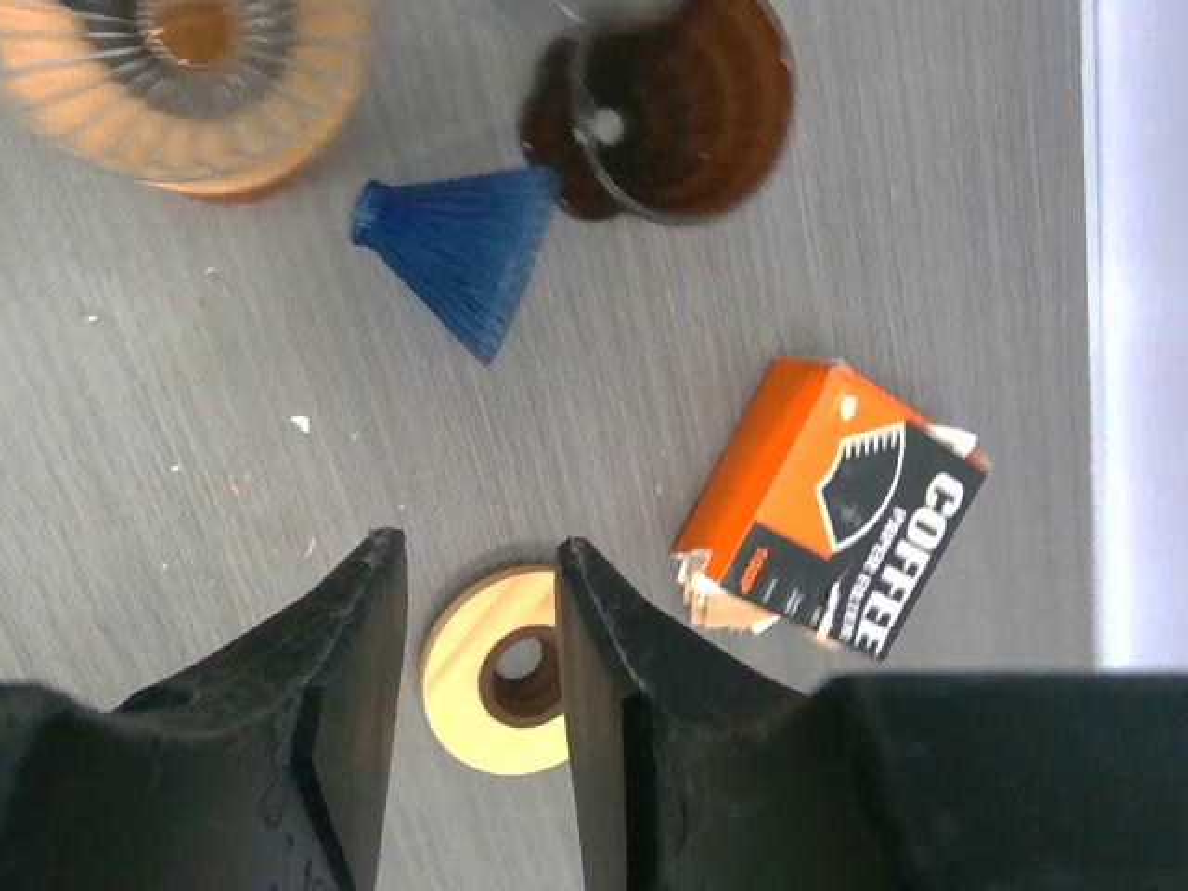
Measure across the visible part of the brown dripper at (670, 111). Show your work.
True size ≈ 12.5 cm
Endpoints: (522, 111), (789, 111)
Size in the image = 789 - 522 = 267 px
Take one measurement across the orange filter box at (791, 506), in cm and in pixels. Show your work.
True size ≈ 14.1 cm
Endpoints: (717, 465), (925, 580)
Size in the image = √((925 - 717)² + (580 - 465)²) = 238 px
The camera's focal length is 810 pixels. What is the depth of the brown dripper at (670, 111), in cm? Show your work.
Depth = focal length · true size / size in the image = 810 · 12.5 / 267 = 37.9 cm
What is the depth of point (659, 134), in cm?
39.7
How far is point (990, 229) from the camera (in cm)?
49.6
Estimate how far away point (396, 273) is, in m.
0.397
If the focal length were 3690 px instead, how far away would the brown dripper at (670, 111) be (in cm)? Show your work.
Depth = focal length · true size / size in the image = 3690 · 12.5 / 267 = 172.8 cm
